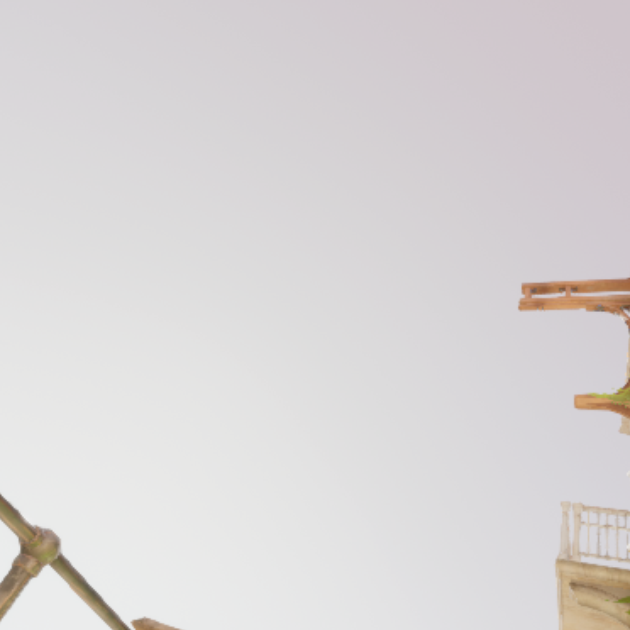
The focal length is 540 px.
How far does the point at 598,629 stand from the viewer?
342 inches

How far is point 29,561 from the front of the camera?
1.51m

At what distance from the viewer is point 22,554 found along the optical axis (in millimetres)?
1519

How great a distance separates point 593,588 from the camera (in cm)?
779

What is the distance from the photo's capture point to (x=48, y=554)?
1.54 meters

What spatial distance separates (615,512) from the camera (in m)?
8.49
